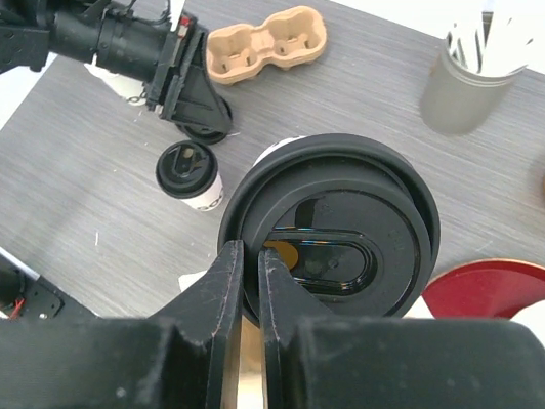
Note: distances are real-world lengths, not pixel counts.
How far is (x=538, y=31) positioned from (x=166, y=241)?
1.983 ft

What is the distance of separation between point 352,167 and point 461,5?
49.1cm

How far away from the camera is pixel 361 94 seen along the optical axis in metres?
0.699

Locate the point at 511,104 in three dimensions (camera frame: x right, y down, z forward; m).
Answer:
(0.389, -0.163, 0.662)

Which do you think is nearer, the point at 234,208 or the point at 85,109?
the point at 234,208

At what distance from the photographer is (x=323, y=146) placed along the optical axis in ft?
0.437

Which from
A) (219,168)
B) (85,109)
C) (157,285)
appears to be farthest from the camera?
(85,109)

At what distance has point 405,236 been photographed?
0.135 meters

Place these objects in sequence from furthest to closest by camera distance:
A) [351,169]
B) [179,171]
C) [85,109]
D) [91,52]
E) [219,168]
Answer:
1. [85,109]
2. [219,168]
3. [179,171]
4. [91,52]
5. [351,169]

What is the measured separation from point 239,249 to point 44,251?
664 millimetres

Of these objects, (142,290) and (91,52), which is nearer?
(91,52)

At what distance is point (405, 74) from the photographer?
702 millimetres

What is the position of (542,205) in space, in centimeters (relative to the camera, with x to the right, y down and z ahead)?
(40.1, 0.2, 60.6)

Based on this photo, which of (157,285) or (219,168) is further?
(219,168)

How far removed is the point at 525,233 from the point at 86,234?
69.4 centimetres

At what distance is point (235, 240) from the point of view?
0.488 feet

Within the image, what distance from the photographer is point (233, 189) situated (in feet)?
2.201

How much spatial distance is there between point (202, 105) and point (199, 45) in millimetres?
65

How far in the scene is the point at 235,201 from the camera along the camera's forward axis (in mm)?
144

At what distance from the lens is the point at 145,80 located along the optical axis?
0.407 meters

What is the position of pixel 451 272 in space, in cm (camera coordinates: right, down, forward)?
(25.0, 9.5, 56.7)

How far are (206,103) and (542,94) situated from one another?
1.837ft

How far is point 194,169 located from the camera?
0.556m
